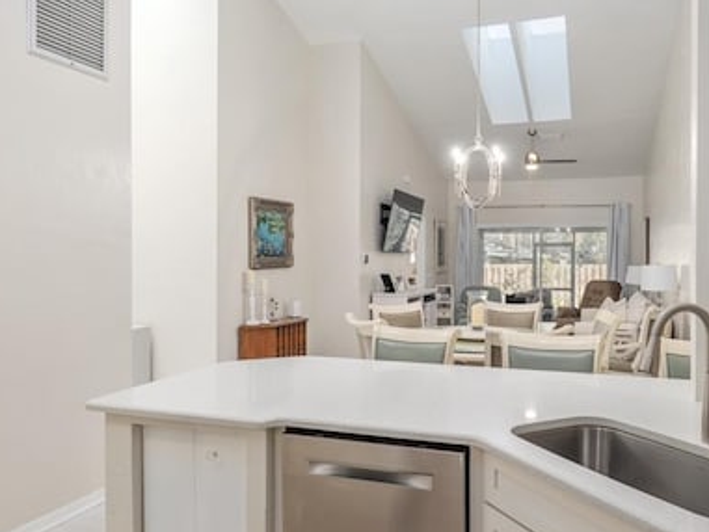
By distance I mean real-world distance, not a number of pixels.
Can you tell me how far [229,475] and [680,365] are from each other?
2.36m

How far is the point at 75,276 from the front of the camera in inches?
134

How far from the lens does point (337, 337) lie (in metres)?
6.70

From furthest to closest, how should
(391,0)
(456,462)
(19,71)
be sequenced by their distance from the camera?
(391,0), (19,71), (456,462)

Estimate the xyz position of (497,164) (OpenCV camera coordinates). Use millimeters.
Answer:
(1020, -719, 4410)

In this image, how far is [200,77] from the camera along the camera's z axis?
5.15 metres

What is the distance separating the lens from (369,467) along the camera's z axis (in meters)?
1.81

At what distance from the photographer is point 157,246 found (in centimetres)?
529

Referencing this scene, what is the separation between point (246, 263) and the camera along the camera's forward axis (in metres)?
5.51

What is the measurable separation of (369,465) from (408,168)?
7.01 metres

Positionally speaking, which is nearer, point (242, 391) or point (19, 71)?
point (242, 391)

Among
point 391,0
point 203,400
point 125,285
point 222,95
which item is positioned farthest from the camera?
point 391,0

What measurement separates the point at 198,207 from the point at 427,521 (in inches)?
154

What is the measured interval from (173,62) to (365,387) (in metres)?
3.93

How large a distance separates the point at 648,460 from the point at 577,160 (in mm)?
8403

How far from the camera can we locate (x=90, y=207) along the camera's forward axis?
352cm

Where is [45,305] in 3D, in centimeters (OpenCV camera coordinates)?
(-155, 20, 323)

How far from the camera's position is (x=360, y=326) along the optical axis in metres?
4.72

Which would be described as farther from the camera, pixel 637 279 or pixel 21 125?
pixel 637 279

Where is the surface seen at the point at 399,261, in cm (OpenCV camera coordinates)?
(59, -6, 818)

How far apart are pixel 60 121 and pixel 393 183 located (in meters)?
5.00

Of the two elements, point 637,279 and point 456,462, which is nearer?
point 456,462

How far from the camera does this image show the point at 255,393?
2193 mm
